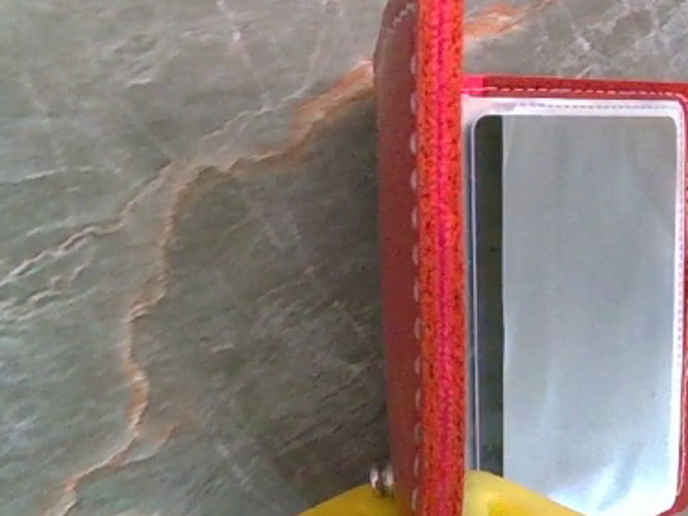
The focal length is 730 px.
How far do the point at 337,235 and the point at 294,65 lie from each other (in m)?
0.031

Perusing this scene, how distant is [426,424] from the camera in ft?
0.214

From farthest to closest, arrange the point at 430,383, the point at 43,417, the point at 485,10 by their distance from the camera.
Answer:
1. the point at 485,10
2. the point at 43,417
3. the point at 430,383

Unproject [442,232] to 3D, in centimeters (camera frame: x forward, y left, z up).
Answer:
(6.4, -0.9, 0.2)

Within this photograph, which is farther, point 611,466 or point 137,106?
point 611,466

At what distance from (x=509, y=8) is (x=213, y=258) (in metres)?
0.076

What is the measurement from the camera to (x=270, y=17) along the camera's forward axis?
4.87 inches

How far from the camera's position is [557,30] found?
5.81 inches

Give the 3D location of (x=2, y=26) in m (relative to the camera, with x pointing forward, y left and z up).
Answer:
(0.109, 0.048, 0.033)

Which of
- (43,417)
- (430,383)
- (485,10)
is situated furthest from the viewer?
(485,10)

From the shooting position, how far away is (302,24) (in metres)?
0.126

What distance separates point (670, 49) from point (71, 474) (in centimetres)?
15.0

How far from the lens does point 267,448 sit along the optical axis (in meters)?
0.131

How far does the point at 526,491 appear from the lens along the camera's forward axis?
0.275ft

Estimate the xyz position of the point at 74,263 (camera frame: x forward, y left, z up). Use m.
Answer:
(0.116, 0.041, -0.001)

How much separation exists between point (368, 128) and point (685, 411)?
0.327 feet

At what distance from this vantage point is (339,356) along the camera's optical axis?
0.444ft

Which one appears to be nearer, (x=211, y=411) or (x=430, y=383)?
(x=430, y=383)

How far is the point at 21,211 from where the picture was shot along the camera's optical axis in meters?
0.112

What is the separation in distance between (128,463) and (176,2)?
7.4 centimetres

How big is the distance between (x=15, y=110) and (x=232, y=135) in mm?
32

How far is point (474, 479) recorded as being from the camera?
0.088 metres

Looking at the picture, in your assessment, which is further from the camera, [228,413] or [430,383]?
[228,413]
